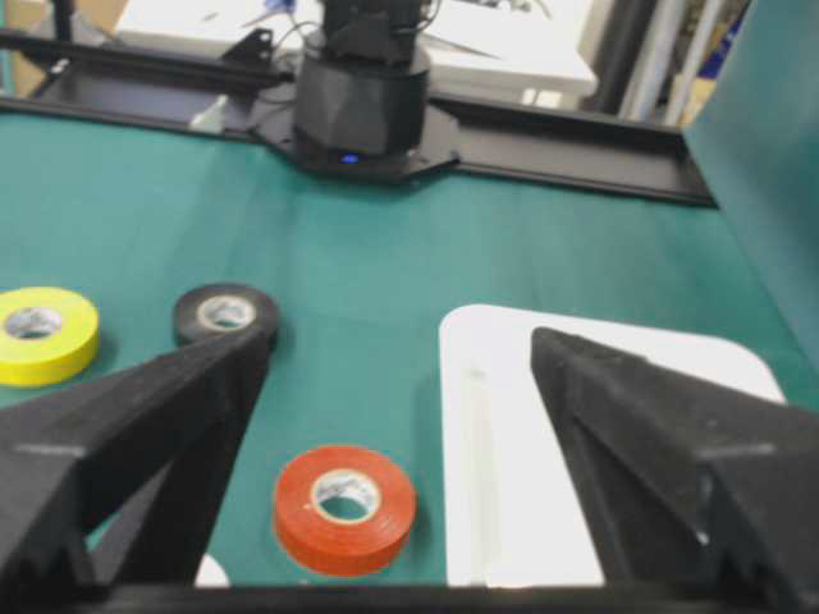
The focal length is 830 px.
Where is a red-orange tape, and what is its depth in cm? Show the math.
Pixel: (334, 546)
Opposite edges: (274, 511), (413, 511)
Apparent size = 413 - 274 = 139 px
Actual size ≈ 7.2 cm
Depth = focal length · actual size / apparent size = 830 · 7.2 / 139 = 43.0 cm
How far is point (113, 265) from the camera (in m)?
0.597
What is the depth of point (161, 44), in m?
1.257
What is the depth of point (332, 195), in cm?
73.1
